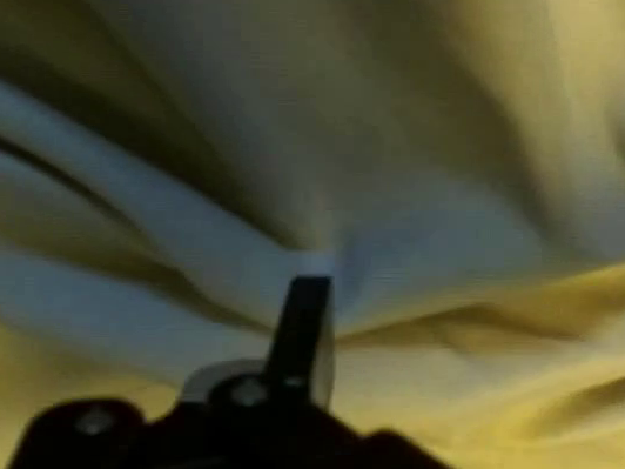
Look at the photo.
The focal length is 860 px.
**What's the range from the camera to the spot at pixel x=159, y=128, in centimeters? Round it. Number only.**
18

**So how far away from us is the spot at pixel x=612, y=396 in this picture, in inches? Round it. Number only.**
9

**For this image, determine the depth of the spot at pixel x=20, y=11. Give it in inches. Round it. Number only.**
7

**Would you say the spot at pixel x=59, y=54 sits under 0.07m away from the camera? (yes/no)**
No.

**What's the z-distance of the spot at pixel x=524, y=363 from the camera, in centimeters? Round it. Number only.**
20

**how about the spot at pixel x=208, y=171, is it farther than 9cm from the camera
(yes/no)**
Yes.

